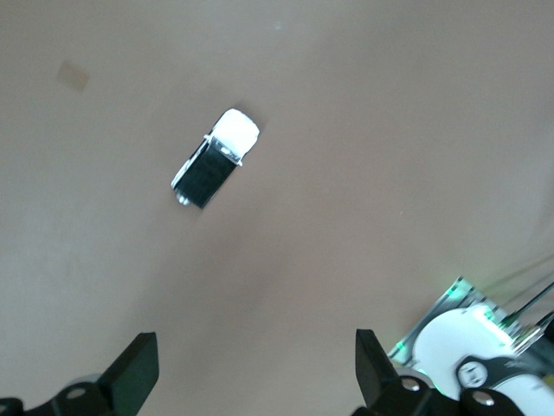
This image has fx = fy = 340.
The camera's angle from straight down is 21 deg.
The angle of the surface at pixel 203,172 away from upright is 83 deg.
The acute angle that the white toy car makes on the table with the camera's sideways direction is 46 deg.
